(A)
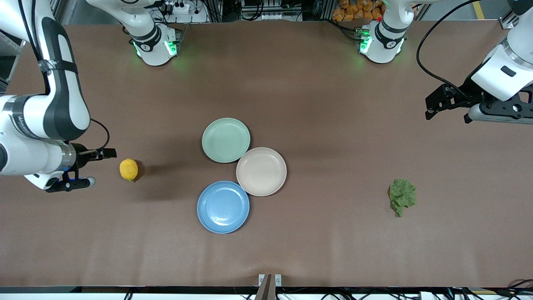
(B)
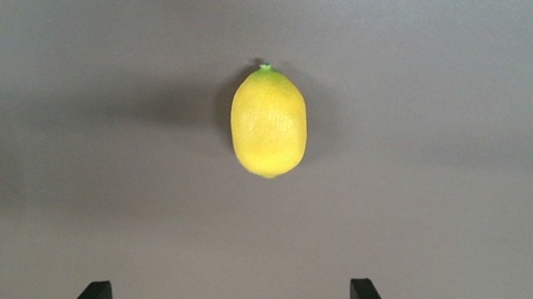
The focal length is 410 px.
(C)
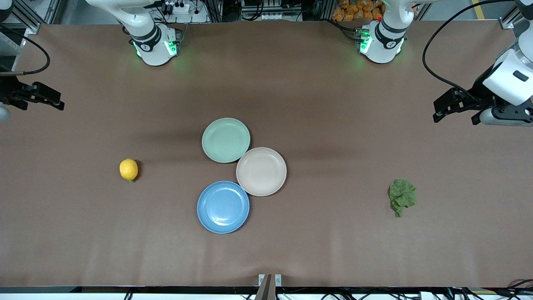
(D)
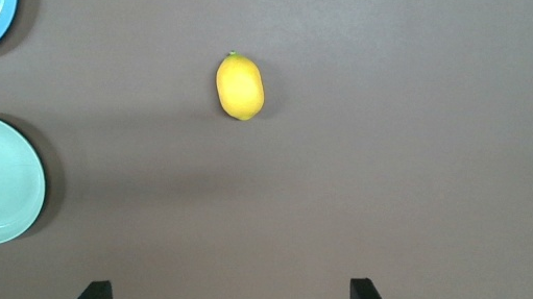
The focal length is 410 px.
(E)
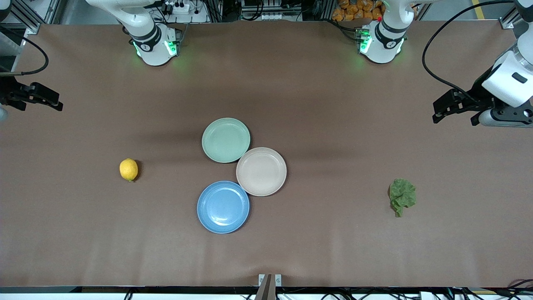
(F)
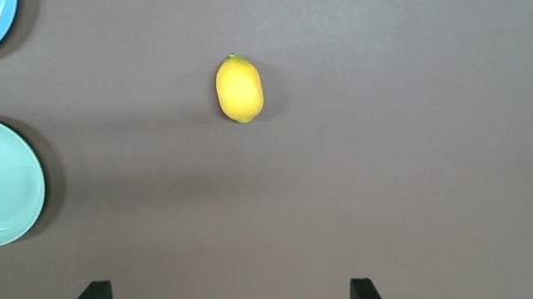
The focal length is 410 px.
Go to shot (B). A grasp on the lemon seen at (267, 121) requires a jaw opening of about 6cm.
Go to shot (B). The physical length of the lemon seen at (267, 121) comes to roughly 9cm.
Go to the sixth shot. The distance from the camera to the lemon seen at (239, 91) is 51cm.
